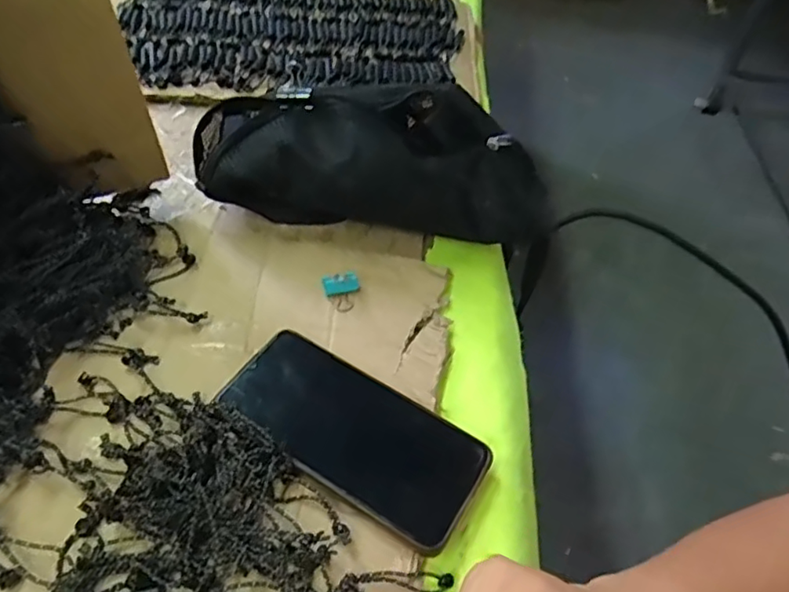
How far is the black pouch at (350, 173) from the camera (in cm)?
46.9
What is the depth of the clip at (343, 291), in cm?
43.3
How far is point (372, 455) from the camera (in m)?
0.353
